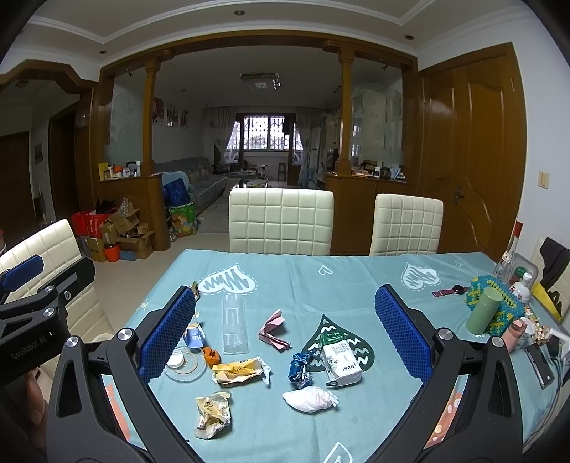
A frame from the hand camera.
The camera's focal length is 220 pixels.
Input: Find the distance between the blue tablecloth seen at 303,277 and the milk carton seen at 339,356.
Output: The blue tablecloth seen at 303,277 and the milk carton seen at 339,356 are 0.31 meters apart.
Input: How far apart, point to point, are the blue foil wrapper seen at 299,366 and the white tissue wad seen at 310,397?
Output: The 3D distance between the blue foil wrapper seen at 299,366 and the white tissue wad seen at 310,397 comes to 0.06 meters.
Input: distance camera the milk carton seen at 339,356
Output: The depth at the milk carton seen at 339,356 is 0.32 meters.
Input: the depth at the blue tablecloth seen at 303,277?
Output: As far as I can tell, the blue tablecloth seen at 303,277 is 0.62 meters from the camera.
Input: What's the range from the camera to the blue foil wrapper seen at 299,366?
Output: The distance between the lens and the blue foil wrapper seen at 299,366 is 0.31 meters.
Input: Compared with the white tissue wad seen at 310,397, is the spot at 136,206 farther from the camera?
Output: Yes
